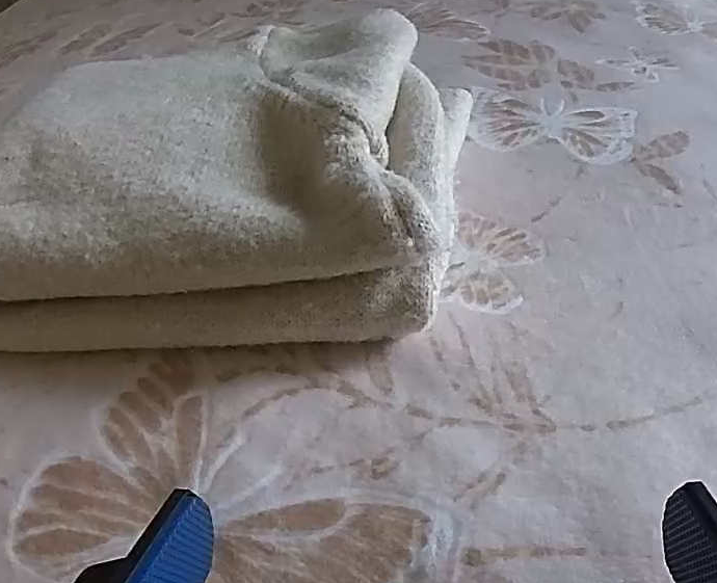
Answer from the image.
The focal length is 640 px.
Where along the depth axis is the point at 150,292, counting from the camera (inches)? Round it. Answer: Roughly 10 in.
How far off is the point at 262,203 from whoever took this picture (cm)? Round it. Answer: Roughly 26 cm.
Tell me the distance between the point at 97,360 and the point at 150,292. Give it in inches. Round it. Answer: Roughly 2 in.
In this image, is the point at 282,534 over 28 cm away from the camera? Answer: No.
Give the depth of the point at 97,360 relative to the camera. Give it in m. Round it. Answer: Roughly 0.27 m.
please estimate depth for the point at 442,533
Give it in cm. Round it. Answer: Roughly 20 cm.
